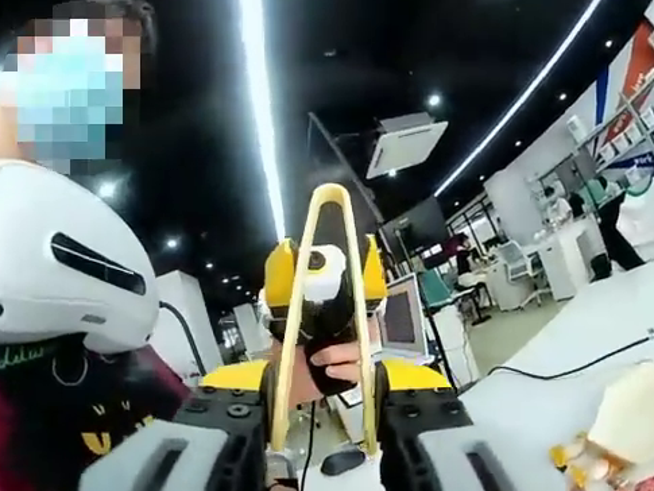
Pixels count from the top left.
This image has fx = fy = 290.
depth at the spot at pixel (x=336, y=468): 0.46 m.
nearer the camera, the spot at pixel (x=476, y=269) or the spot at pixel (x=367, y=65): The spot at pixel (x=367, y=65).
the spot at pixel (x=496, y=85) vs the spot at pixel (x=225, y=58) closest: The spot at pixel (x=225, y=58).
